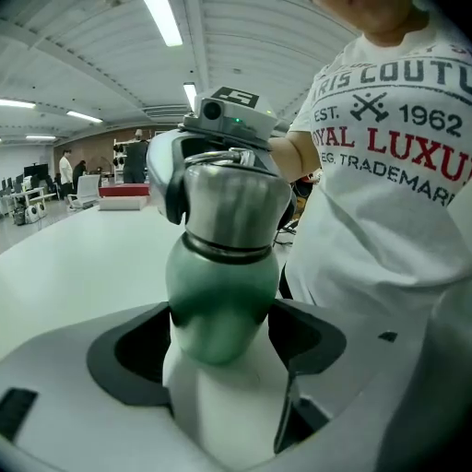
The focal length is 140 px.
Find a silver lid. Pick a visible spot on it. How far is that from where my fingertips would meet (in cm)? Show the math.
Where the fingertips would meet: pixel (227, 298), depth ≈ 11.0 cm
Silver lid: pixel (238, 204), depth ≈ 6.3 cm
Ahead = object depth − fingertip depth = 6.3 − 11.0 = -4.7 cm
Right of the fingertips ≈ 0.1 cm
Down from the fingertips ≈ -6.8 cm
Distance = √(ahead² + right² + down²) = √((-4.7)² + 0.1² + (-6.8)²) = 8.3 cm
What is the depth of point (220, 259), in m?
0.07
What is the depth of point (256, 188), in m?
0.06
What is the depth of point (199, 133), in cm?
11.0
